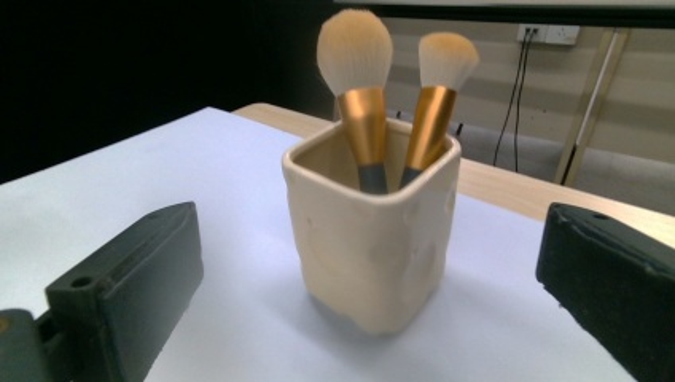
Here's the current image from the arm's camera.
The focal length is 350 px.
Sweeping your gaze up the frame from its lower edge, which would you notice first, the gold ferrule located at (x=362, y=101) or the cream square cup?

the cream square cup

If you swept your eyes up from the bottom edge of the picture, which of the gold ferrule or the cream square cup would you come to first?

the cream square cup

